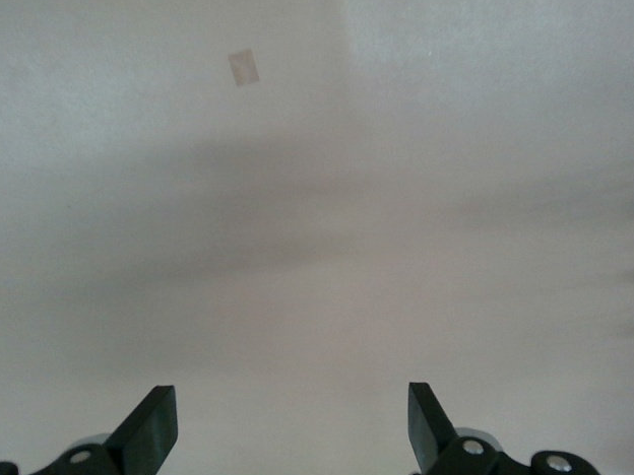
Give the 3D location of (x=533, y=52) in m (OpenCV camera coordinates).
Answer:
(0.201, -0.172, 0.364)

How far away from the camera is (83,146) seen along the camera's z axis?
0.417 meters

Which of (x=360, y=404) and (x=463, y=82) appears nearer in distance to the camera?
(x=463, y=82)

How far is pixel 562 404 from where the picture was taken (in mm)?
499

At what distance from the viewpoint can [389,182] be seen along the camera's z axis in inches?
16.24

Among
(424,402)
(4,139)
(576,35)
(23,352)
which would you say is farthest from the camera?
(23,352)

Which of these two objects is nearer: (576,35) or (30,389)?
(576,35)

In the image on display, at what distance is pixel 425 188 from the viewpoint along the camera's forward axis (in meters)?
0.413

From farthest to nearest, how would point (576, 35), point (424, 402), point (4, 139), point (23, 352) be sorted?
point (23, 352) → point (4, 139) → point (576, 35) → point (424, 402)

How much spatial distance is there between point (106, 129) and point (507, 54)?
0.403 meters

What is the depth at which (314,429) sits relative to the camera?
21.11 inches

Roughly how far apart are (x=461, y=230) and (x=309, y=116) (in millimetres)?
203

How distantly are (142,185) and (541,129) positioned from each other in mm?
416

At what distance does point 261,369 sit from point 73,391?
26.7 centimetres

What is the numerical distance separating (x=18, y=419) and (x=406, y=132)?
654mm

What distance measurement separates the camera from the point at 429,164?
15.91 inches

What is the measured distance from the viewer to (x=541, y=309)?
1.488 feet

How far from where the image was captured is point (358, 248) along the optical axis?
44.0 centimetres

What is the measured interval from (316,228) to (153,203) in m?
0.182

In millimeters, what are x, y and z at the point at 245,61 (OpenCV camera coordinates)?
(-69, -170, 380)

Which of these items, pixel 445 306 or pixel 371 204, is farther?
pixel 445 306

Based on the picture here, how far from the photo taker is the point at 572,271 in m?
0.435

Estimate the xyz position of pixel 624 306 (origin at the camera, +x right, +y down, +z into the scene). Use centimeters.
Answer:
(35.4, 7.9, 44.6)
